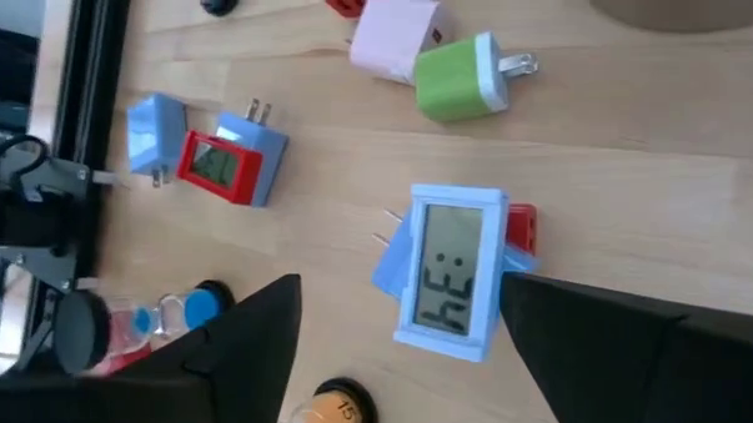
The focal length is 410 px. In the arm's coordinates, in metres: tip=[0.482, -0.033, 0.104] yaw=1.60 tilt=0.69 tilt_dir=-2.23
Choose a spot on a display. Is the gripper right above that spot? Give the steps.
Display: pixel (442, 311)
Going straight down, the gripper lands at: (465, 281)
Gap right in the picture ≈ -0.008 m
Gap up in the picture ≈ -0.012 m
Picture right, in the arm's axes = (cos(yaw), sin(yaw)) = (cos(1.60), sin(1.60)) = (-0.029, 1.000)
Picture up, in the arm's axes = (-sin(yaw), cos(yaw)) = (-1.000, -0.029)
Move = gap right × picture right + gap up × picture up = -0.008 × (-0.029, 1.000) + (-0.012) × (-1.000, -0.029) = (0.012, -0.008) m
Target = tip + move = (0.482, -0.033) + (0.012, -0.008) = (0.494, -0.041) m
Length of the move = √(0.012² + (-0.008)²) = 0.014 m
Lined up (within 0.02 m)? 0.014 < 0.02, so yes
